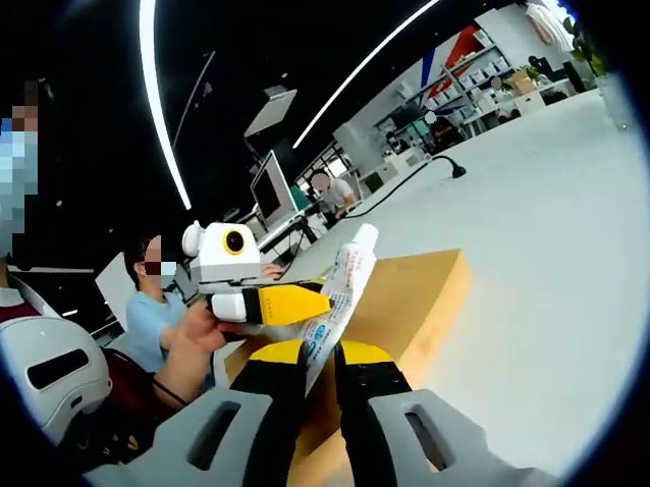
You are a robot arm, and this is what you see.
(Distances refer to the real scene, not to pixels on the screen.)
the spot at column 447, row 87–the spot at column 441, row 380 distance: 223.4 in
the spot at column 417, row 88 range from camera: 153.2 in
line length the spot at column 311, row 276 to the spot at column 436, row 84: 220.0 in
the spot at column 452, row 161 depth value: 15.8 in
